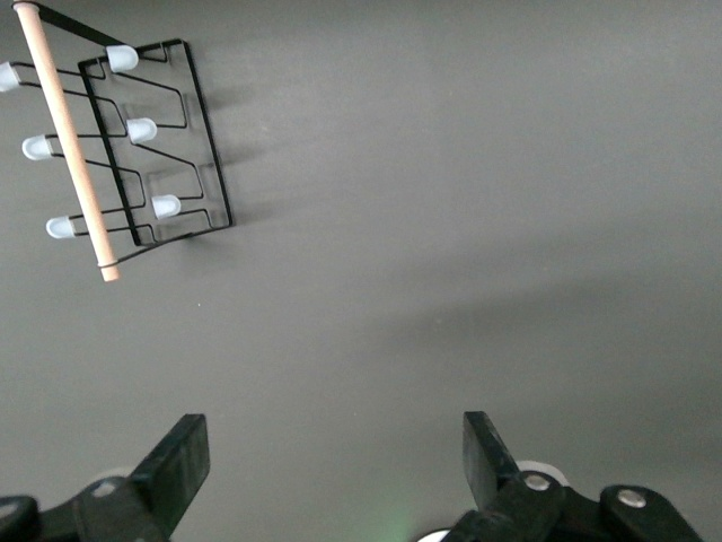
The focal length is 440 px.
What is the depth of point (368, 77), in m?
0.529
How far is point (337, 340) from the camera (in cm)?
61.1
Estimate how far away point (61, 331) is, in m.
0.613
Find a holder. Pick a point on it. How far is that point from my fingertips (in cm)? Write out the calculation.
Where the fingertips would meet: at (337, 441), depth ≈ 16.4 cm
Holder: at (141, 129), depth ≈ 40.2 cm
Ahead = object depth - fingertip depth = 40.2 - 16.4 = 23.8 cm
Right of the fingertips ≈ -19.6 cm
Down from the fingertips ≈ -19.8 cm
Total distance = sqrt(ahead^2 + right^2 + down^2) = sqrt(23.8^2 + (-19.6)^2 + (-19.8)^2) = 36.6 cm
